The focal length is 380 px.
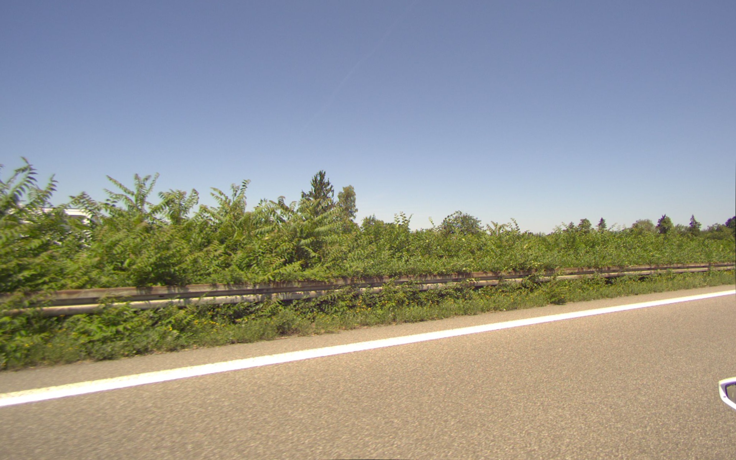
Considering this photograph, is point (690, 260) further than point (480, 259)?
Yes

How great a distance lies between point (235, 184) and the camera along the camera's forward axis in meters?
7.11

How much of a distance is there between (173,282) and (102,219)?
1.83m

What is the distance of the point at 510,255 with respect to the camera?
8.66 meters

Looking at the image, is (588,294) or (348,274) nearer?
(348,274)

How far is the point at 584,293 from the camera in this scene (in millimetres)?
9068

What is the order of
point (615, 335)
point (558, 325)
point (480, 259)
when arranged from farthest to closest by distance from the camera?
point (480, 259)
point (558, 325)
point (615, 335)

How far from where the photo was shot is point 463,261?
7.74m

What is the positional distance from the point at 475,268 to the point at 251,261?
4.71 metres

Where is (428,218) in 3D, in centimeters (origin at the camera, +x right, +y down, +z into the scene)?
(140, -34, 916)

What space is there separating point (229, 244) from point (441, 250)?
454 centimetres

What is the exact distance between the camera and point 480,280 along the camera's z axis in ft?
26.6

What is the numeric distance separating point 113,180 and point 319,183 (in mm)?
62120

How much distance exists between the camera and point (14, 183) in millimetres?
5066

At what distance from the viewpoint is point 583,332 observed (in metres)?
5.84

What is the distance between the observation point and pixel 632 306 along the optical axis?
8130mm

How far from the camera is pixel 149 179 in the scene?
6.85 meters

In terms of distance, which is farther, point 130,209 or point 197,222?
point 197,222

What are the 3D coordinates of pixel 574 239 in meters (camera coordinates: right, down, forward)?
(6.45, 0.19, 11.93)

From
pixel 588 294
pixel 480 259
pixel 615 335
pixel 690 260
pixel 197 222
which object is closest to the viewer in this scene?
pixel 615 335

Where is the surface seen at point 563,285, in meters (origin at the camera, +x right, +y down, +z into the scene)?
(4.30, 1.14, 8.42)

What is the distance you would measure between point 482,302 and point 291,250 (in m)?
3.83

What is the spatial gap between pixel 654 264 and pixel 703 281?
2214mm
